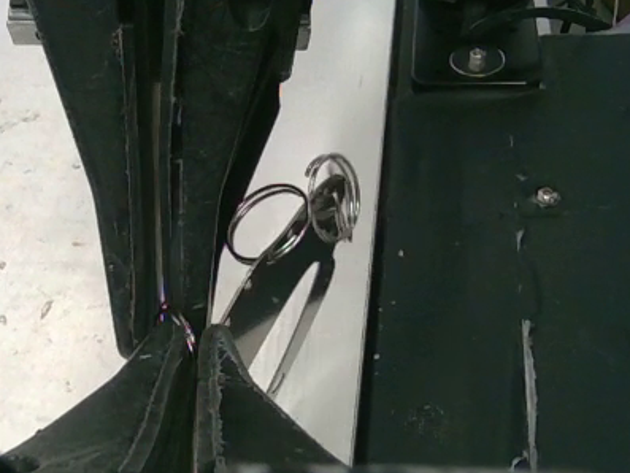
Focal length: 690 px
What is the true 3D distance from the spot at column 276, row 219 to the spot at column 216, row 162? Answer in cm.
21.9
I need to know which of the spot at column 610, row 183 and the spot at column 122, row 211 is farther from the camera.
spot at column 610, row 183
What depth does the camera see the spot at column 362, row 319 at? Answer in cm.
31.4
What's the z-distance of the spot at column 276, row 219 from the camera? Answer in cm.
35.7
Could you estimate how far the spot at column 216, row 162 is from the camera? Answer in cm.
13.8
